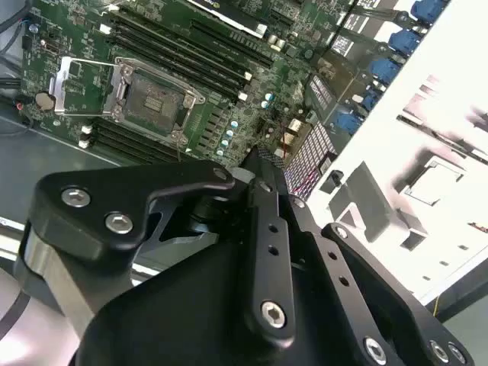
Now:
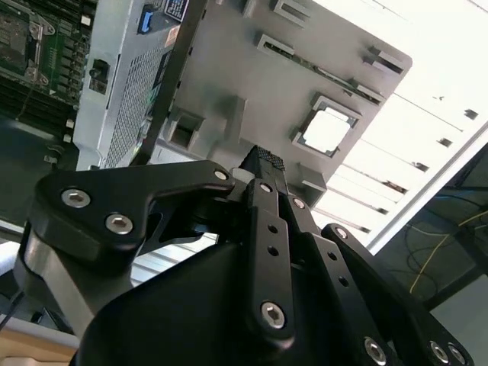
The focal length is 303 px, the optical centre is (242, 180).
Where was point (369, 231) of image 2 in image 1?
[447, 264]
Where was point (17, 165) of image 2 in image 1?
hidden
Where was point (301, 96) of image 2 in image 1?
[413, 154]
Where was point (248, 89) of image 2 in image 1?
hidden
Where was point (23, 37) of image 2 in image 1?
[175, 106]
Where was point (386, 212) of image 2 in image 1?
[467, 248]
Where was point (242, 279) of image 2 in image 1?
on the gripper
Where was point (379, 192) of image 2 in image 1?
[464, 232]
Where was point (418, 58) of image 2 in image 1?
out of view
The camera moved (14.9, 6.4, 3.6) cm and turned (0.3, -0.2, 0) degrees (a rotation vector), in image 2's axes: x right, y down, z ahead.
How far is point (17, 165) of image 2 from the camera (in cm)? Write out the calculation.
Match in image 1: hidden, so can't triangulate
Estimated depth: about 30.6 cm
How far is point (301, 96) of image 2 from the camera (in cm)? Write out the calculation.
Match in image 1: (413, 154)
Lens distortion: small
Corrected for the turn = (413, 154) rotated by (-0.3, 0.2, 0) degrees = (414, 156)
Disparity in x = 414 - 301 = 113 px
Pixels from centre = 414 - 242 = 172 px
Depth = (focal length * move right - pixels from centre * move ahead) / disparity = (303 * 14.9 - 172 * 3.6) / 113 = (4514.7 - 619.2) / 113 = 3895.5 / 113 = 34.5 cm
